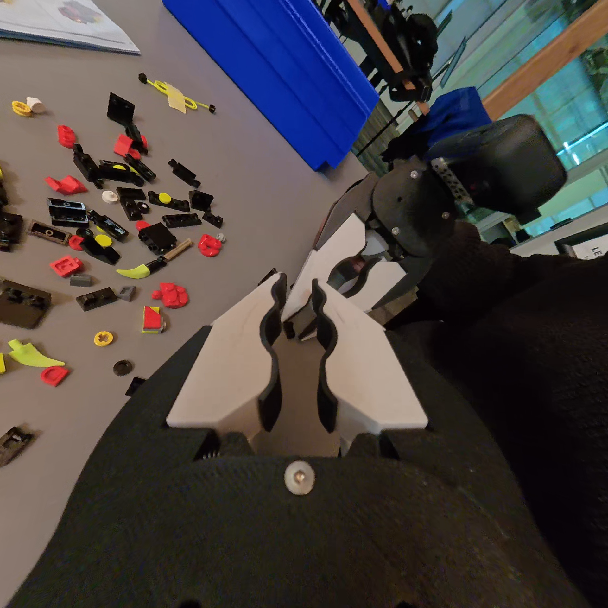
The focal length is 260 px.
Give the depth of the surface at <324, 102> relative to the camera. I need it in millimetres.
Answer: ~326 mm
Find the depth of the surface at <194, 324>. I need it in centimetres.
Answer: ~17.1 cm
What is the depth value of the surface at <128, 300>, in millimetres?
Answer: ~149 mm
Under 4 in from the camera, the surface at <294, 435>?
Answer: No
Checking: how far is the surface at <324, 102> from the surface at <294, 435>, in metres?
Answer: ~0.382 m
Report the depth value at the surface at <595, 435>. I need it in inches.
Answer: ~5.8 in
